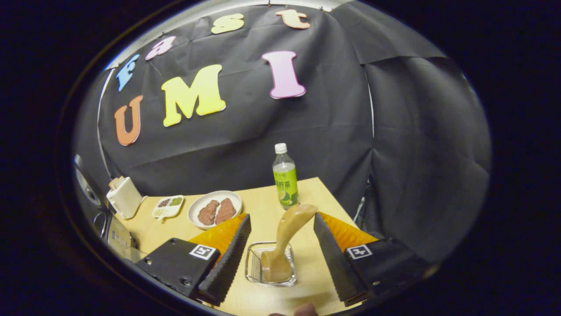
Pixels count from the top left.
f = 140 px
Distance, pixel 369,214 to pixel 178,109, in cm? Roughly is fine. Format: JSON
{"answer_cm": 136}
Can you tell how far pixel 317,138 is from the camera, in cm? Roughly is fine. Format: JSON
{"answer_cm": 67}
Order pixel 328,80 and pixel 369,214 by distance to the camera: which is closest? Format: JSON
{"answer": "pixel 328,80"}
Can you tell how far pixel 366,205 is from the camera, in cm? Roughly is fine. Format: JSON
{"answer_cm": 79}
